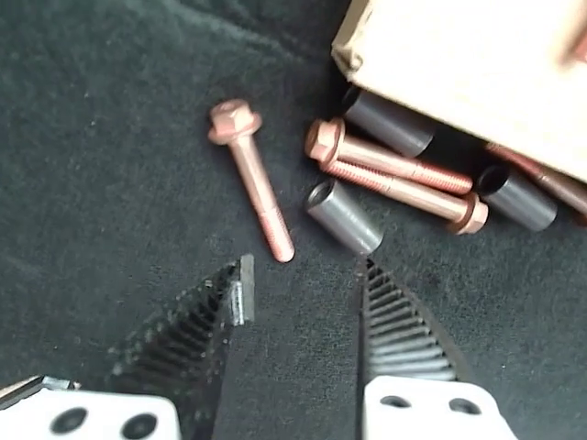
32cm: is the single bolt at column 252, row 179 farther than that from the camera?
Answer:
No
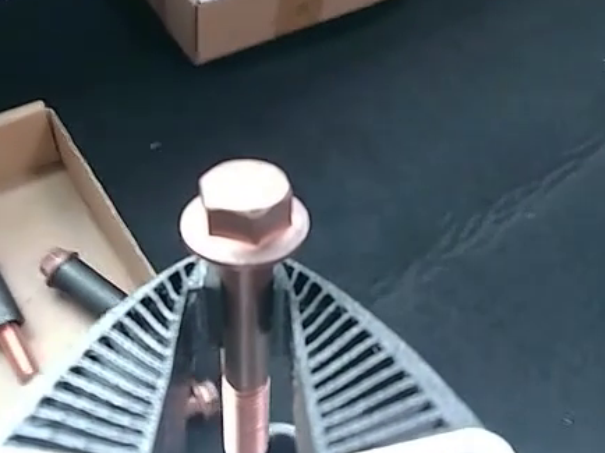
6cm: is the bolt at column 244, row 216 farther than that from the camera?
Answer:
Yes
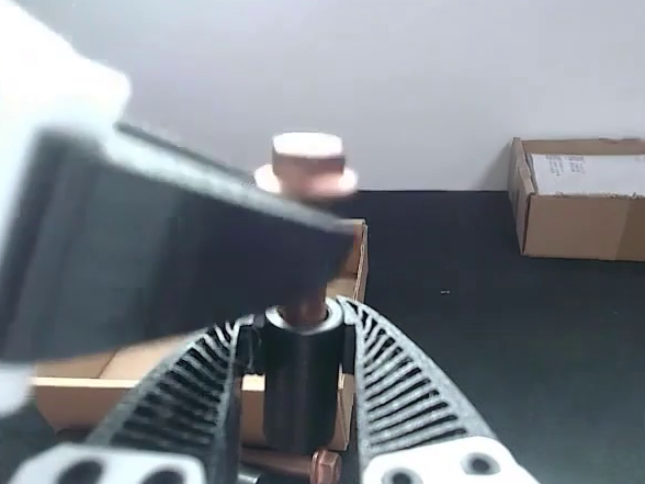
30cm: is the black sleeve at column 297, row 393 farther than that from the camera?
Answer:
No
